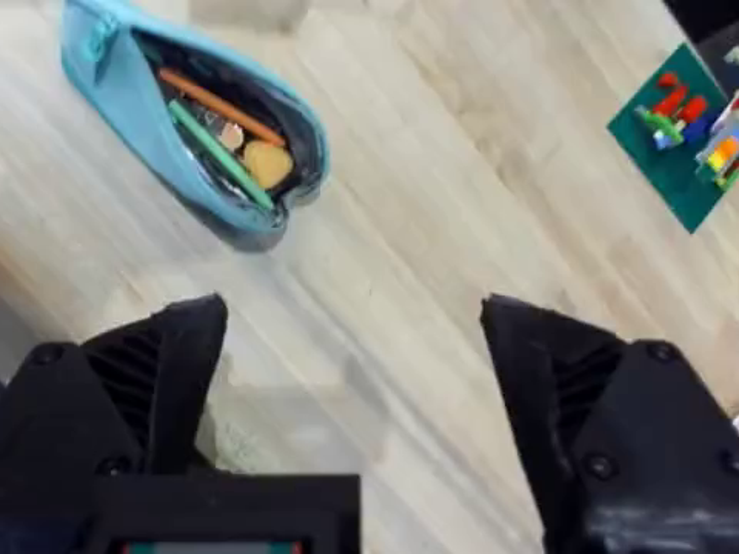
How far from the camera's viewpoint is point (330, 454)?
0.499 meters

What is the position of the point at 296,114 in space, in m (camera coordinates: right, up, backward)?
(-0.055, 0.123, -0.421)

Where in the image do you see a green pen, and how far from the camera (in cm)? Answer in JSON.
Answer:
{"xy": [217, 150], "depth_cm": 44.0}

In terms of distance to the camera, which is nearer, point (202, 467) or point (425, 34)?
point (202, 467)

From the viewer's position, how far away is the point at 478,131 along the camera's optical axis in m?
0.568

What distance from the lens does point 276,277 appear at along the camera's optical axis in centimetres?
49.3

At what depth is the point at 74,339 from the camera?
0.440 metres

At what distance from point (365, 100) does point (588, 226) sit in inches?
10.68

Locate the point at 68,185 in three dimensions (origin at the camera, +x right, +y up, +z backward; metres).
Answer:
(-0.242, 0.074, -0.445)

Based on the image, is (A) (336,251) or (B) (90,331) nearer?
(B) (90,331)

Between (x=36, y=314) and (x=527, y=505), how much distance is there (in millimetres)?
475

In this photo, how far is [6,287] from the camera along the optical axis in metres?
0.426

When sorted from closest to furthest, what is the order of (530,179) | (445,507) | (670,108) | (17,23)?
(17,23)
(445,507)
(530,179)
(670,108)

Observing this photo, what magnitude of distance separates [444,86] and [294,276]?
24.3 cm

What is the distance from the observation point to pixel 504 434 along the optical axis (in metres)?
0.555

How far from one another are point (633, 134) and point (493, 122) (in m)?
0.174

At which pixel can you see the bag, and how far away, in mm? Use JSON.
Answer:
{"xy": [116, 70], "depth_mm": 393}

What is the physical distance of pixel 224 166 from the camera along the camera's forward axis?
0.445m

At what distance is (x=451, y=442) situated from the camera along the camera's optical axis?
1.761ft
